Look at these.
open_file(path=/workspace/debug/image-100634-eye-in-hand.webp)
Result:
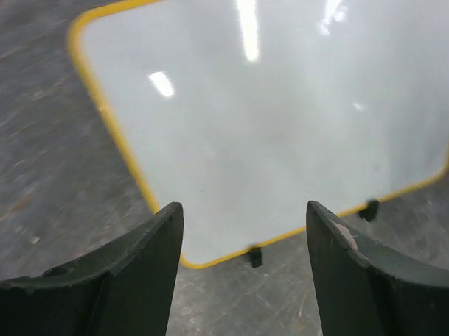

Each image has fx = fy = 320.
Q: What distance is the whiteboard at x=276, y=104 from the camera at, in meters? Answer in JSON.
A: {"result_m": 0.284}
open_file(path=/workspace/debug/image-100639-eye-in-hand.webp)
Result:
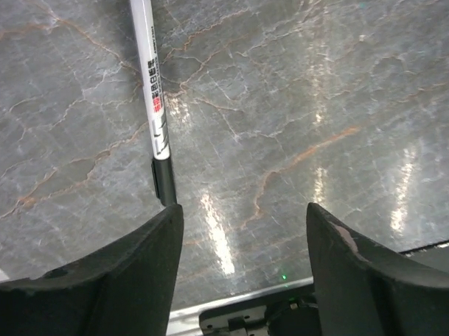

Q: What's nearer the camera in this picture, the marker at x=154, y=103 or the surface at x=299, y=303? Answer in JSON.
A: {"result": "marker at x=154, y=103"}
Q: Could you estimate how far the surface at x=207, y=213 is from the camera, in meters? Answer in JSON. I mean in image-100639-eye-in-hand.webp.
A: {"result_m": 0.254}
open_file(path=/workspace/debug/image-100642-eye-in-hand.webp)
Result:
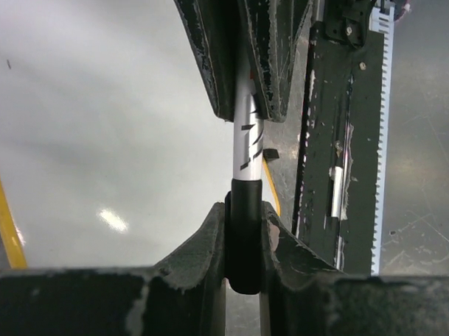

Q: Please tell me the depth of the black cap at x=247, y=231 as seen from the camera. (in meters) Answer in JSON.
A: {"result_m": 0.109}
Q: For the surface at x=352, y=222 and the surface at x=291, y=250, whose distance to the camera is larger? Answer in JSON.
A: {"result": "surface at x=352, y=222"}
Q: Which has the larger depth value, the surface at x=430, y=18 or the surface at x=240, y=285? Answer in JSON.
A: {"result": "surface at x=430, y=18"}
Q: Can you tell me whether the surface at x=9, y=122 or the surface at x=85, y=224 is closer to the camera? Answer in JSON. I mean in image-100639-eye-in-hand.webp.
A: {"result": "surface at x=9, y=122"}
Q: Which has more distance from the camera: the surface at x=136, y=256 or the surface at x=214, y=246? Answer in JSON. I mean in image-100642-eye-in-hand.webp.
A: {"result": "surface at x=136, y=256"}
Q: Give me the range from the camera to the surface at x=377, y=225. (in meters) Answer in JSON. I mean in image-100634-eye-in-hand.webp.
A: {"result_m": 0.405}
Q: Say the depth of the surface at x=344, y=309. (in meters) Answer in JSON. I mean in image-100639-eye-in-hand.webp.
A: {"result_m": 0.081}
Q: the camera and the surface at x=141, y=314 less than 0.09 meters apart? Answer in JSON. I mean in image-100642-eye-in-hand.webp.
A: {"result": true}
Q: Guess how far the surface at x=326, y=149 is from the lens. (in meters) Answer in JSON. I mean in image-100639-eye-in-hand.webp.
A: {"result_m": 0.233}
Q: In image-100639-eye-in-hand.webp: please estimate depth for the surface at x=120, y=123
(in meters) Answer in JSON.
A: {"result_m": 0.203}
